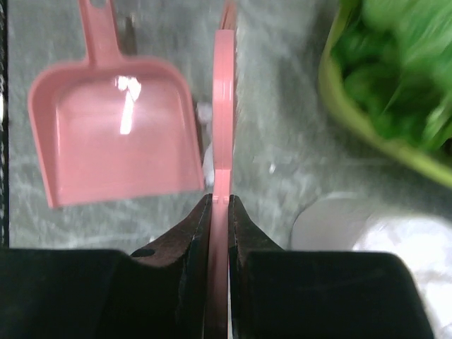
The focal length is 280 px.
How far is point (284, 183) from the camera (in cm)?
29.2
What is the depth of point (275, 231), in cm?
29.3
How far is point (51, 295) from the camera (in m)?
0.031
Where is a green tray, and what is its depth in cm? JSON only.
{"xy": [435, 166], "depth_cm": 22.3}
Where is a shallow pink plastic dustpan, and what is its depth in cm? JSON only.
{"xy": [111, 116], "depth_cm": 26.8}
